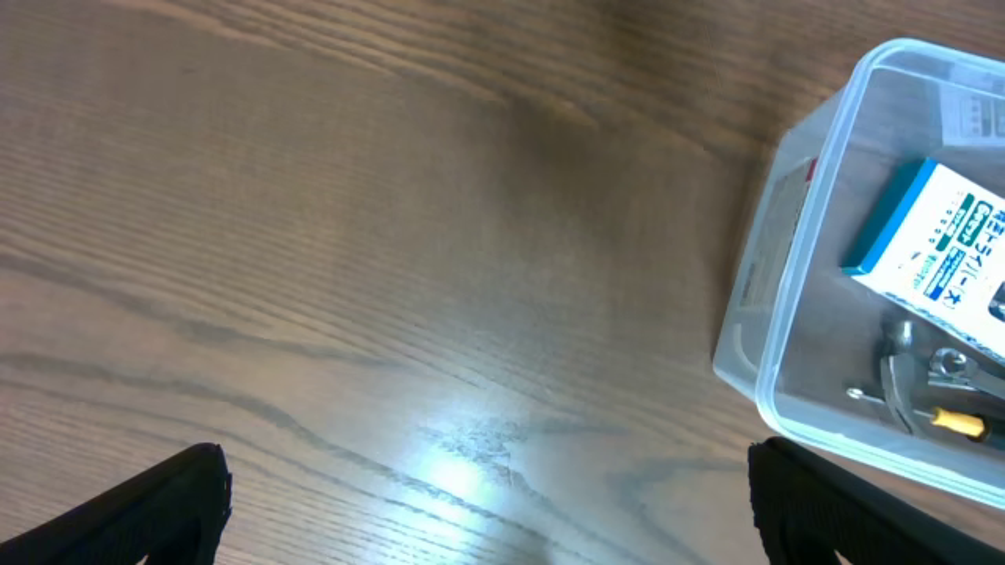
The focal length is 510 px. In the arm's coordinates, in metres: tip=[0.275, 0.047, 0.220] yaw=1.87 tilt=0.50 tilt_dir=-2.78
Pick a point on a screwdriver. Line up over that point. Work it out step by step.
Screwdriver: pixel (961, 424)
Spot straight below the gripper: (516, 352)
Offset right in the picture ≈ 0.268 m
Offset up in the picture ≈ -0.039 m
Picture right, in the arm's axes = (cos(yaw), sin(yaw)) = (cos(1.87), sin(1.87)) = (-0.295, 0.956)
Picture up, in the arm's axes = (-sin(yaw), cos(yaw)) = (-0.956, -0.295)
Move = offset right * picture right + offset up * picture up = 0.268 * (-0.295, 0.956) + (-0.039) * (-0.956, -0.295) = (-0.042, 0.268) m
Target = tip + move = (0.275, 0.047) + (-0.042, 0.268) = (0.233, 0.315) m
Distance to move = sqrt((-0.042)^2 + 0.268^2) = 0.271 m
Already lined up (within 0.02 m)? 0.271 >= 0.02, so no
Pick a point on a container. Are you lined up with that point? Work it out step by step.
Container: pixel (916, 109)
Spot straight below the gripper: (516, 352)
Offset right in the picture ≈ 0.216 m
Offset up in the picture ≈ 0.138 m
Picture right, in the arm's axes = (cos(yaw), sin(yaw)) = (cos(1.87), sin(1.87)) = (-0.295, 0.956)
Picture up, in the arm's axes = (-sin(yaw), cos(yaw)) = (-0.956, -0.295)
Move = offset right * picture right + offset up * picture up = 0.216 * (-0.295, 0.956) + 0.138 * (-0.956, -0.295) = (-0.196, 0.166) m
Target = tip + move = (0.275, 0.047) + (-0.196, 0.166) = (0.079, 0.213) m
Distance to move = sqrt((-0.196)^2 + 0.166^2) = 0.257 m
Lined up (within 0.02 m)? 0.257 >= 0.02, so no
